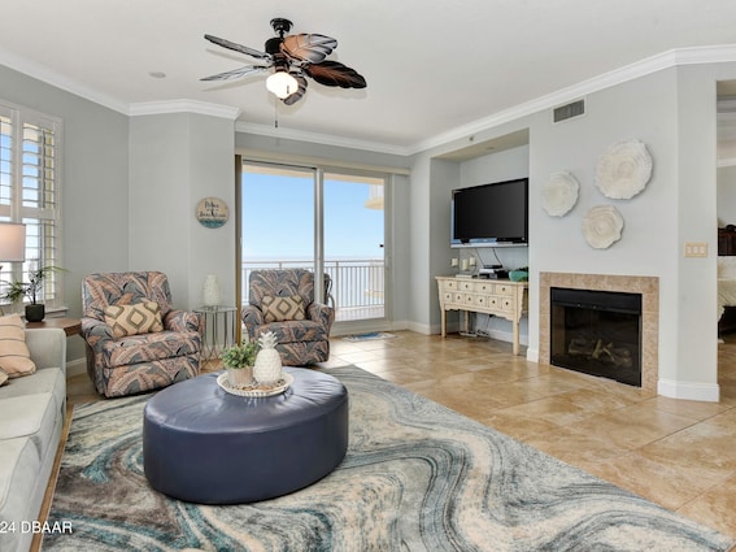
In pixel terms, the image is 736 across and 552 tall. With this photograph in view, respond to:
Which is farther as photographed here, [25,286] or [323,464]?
[25,286]

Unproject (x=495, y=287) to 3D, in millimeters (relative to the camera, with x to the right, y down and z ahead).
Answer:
(1549, 142, 5336)

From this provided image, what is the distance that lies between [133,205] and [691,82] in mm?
5465

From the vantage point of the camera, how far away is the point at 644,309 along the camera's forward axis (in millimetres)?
3745

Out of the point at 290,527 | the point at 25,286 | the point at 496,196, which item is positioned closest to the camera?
the point at 290,527

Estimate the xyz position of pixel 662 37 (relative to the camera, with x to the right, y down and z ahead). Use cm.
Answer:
(221, -179, 325)

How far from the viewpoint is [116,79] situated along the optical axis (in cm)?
426

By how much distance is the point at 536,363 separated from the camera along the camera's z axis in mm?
4694

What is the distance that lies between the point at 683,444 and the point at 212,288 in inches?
166

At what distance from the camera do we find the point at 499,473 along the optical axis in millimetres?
2303

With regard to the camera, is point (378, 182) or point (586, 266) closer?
point (586, 266)

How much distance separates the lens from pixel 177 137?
4.91 m

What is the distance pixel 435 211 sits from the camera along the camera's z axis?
6505 millimetres

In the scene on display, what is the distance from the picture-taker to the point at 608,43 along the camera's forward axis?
11.1ft

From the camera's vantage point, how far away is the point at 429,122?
5535mm

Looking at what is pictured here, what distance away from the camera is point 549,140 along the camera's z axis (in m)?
4.56

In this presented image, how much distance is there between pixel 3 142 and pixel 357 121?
135 inches

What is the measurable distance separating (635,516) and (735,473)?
856 mm

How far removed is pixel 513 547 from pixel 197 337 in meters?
3.04

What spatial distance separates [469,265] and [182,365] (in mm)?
3954

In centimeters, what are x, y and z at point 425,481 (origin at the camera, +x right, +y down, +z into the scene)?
(29, 103, 223)

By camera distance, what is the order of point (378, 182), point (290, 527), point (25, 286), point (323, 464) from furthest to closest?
point (378, 182) > point (25, 286) > point (323, 464) > point (290, 527)
